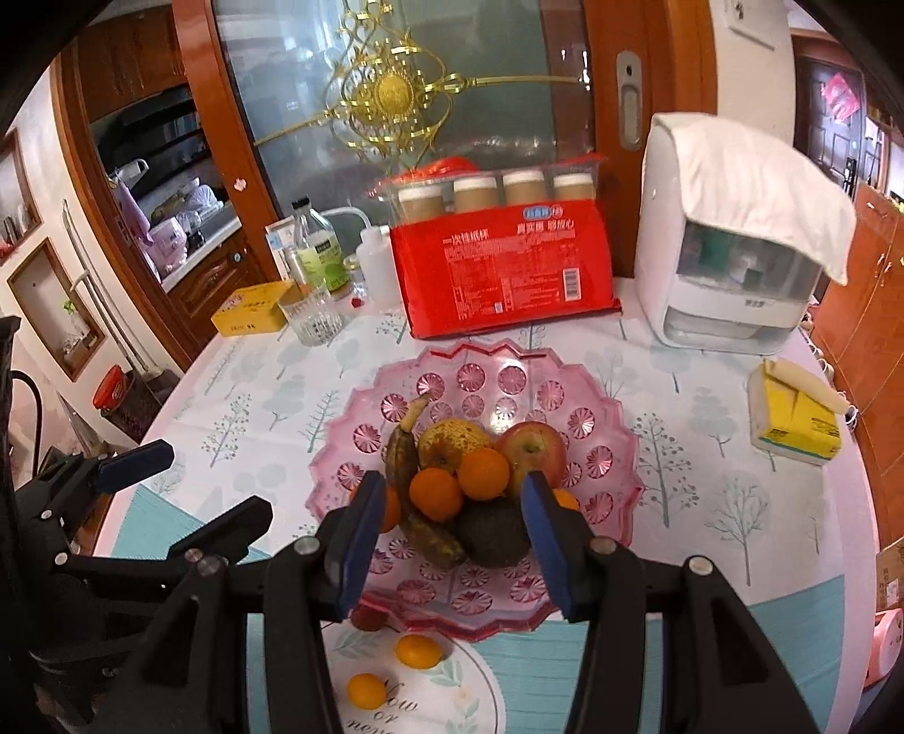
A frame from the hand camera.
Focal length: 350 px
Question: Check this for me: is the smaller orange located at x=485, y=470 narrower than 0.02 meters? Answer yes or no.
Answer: no

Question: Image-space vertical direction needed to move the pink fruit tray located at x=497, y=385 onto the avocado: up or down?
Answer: down

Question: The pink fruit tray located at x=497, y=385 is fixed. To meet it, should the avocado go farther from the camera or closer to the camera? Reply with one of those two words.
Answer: farther

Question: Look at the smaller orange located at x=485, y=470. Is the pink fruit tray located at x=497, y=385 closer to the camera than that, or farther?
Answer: farther

